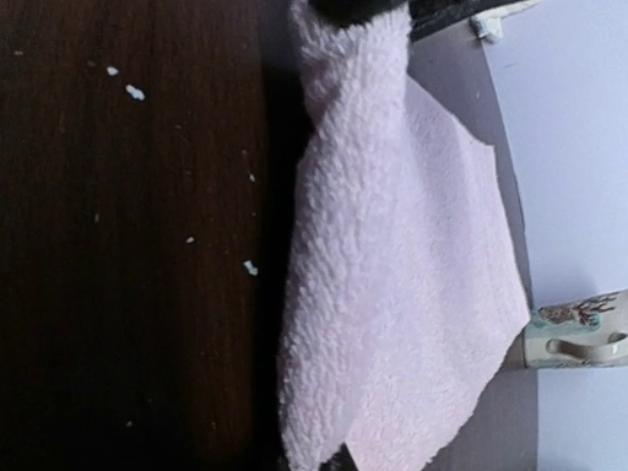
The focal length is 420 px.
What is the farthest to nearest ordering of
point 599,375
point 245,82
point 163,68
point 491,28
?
point 491,28, point 599,375, point 245,82, point 163,68

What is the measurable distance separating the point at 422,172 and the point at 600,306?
0.36m

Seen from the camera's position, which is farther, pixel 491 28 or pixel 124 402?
pixel 491 28

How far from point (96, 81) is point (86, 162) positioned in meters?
0.02

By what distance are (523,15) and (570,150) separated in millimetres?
223

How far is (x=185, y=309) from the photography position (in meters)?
0.09

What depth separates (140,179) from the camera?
0.08 meters

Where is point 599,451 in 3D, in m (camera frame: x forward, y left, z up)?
(0.465, -0.429, -0.326)

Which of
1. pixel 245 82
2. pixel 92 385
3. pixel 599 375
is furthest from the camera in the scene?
pixel 599 375

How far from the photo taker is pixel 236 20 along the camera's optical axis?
0.365 ft

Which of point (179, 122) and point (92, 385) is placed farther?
point (179, 122)

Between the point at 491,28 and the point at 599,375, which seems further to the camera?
the point at 491,28

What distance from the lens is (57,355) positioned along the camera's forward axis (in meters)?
0.06

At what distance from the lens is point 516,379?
0.38m

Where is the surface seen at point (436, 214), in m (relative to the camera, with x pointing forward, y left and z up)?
(0.187, -0.056, 0.010)

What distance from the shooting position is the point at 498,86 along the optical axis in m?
0.56

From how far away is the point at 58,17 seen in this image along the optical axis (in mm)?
66

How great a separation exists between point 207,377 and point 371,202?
0.05 metres

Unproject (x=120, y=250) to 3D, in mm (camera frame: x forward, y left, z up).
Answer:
(74, 37, -3)

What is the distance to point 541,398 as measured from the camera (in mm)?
529

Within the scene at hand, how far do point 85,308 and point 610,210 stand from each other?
23.97 inches

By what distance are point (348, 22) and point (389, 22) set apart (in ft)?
0.03

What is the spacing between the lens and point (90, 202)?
70 millimetres
